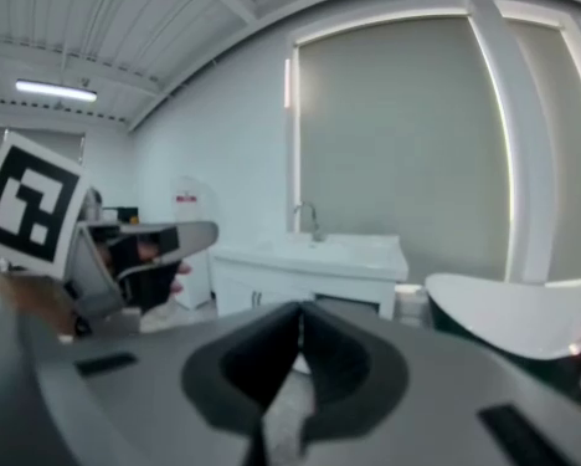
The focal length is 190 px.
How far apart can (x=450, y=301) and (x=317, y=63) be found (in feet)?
6.293

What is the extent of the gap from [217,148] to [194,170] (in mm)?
449

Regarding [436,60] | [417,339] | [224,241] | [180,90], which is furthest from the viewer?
[180,90]

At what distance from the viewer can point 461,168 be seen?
849 mm

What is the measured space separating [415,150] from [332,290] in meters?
1.003

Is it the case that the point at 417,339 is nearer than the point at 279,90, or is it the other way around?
the point at 417,339

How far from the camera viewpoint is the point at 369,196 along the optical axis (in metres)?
1.180

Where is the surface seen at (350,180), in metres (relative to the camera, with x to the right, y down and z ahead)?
(0.419, -0.360, 1.223)

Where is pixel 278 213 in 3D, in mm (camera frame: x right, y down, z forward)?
(-88, -146, 1371)

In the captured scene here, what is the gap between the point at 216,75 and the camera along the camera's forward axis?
5.114 feet

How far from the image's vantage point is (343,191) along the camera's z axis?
1265 millimetres

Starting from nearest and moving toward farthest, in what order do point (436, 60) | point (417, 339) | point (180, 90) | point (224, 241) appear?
point (417, 339)
point (436, 60)
point (224, 241)
point (180, 90)

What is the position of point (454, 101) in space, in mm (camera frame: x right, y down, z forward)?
(1057, -820, 767)

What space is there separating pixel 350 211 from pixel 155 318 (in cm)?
204.0

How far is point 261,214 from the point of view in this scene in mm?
1454

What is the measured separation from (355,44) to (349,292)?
1.751 meters

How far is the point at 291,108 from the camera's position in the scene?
4.168 ft

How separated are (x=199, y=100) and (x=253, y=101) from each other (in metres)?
0.938

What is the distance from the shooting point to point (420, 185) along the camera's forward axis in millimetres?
1000

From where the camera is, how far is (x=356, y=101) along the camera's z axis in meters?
1.094

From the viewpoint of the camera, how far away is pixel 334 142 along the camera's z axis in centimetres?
123.4

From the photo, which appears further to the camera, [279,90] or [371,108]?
[279,90]

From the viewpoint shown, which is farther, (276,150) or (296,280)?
(276,150)
